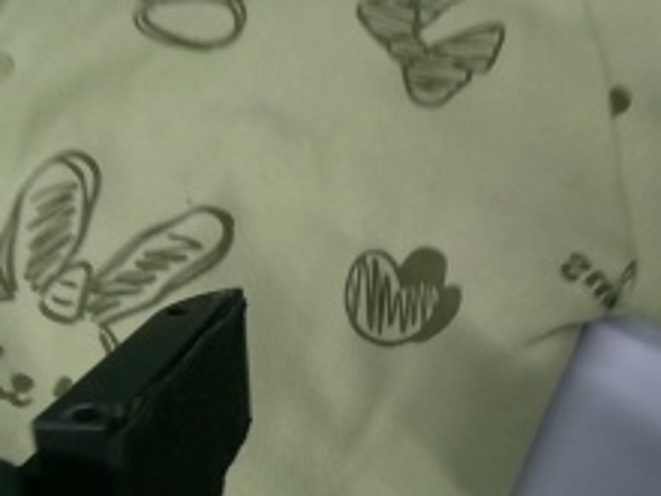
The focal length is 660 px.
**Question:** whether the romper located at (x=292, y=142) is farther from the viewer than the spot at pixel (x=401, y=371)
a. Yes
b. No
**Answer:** a. Yes

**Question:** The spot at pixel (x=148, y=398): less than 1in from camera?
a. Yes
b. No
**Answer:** b. No

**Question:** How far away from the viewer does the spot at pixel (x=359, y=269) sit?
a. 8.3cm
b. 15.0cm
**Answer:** b. 15.0cm

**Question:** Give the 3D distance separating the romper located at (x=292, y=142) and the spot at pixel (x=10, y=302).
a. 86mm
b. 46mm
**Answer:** a. 86mm

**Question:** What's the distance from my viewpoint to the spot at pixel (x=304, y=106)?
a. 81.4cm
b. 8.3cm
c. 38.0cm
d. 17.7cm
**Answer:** d. 17.7cm

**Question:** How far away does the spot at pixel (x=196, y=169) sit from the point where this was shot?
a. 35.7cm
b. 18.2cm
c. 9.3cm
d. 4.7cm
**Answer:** b. 18.2cm

